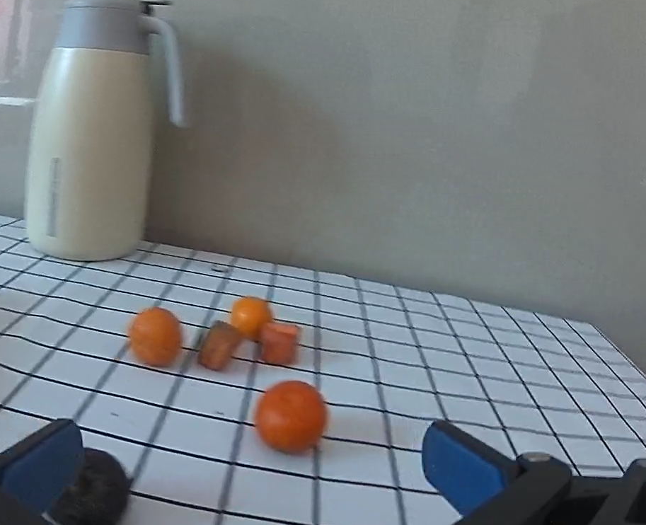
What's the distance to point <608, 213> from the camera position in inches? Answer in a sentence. The distance between the camera and point <608, 213> comes out to 25.1 inches.
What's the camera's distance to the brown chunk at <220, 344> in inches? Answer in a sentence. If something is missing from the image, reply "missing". The distance between the lens and the brown chunk at <220, 344> is 14.3 inches.
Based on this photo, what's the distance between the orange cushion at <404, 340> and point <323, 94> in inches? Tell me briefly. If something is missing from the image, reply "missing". missing
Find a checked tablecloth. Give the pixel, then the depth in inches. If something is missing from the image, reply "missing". <480, 373>, 17.9 inches
